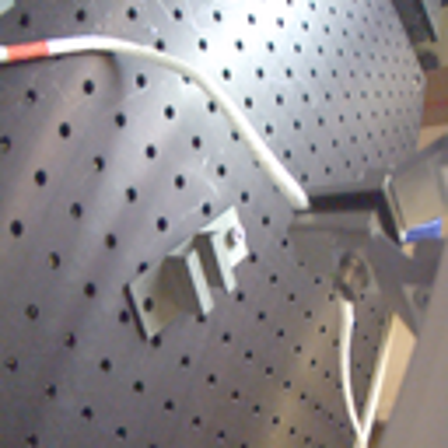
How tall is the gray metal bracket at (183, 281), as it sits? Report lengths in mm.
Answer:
~29 mm
